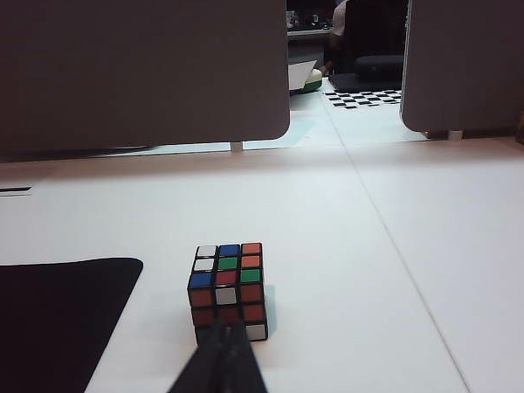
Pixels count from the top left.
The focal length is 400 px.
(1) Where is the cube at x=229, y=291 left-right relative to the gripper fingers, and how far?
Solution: left: 2.4 centimeters
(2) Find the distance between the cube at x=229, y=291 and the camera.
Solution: 30.2 centimeters
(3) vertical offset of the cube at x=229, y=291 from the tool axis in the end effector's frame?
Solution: down: 14.7 centimeters
